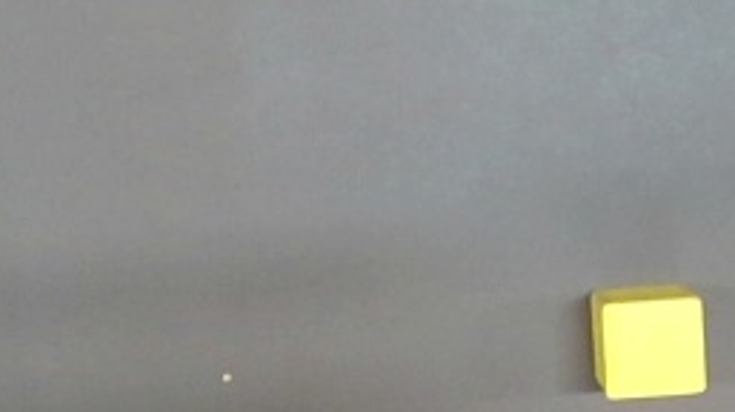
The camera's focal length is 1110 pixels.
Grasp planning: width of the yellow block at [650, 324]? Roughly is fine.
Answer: Around 5 centimeters, I'd say.
